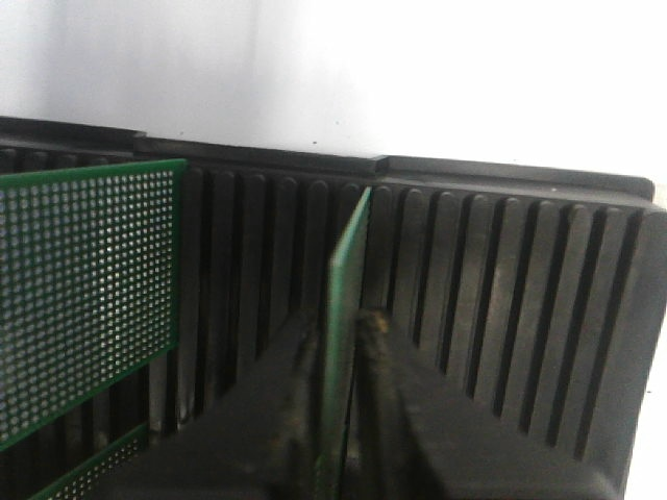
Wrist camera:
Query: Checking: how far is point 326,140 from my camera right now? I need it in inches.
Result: 7.2 in
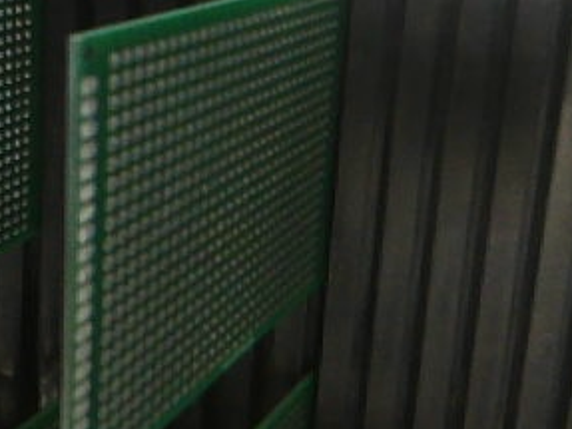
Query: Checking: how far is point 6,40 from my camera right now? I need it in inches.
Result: 6.7 in
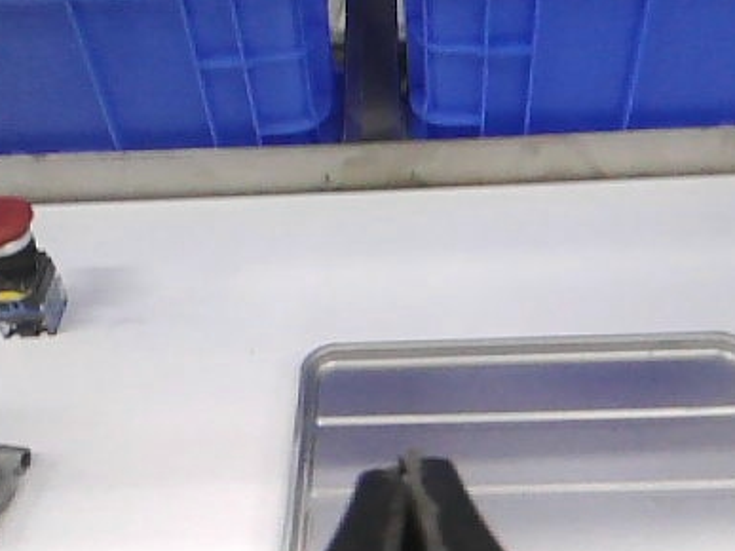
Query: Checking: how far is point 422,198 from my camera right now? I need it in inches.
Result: 23.9 in
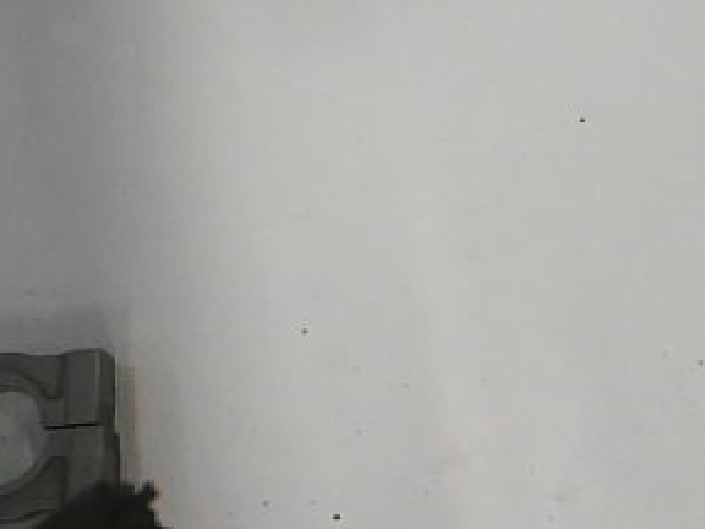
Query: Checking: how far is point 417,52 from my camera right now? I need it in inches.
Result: 13.0 in
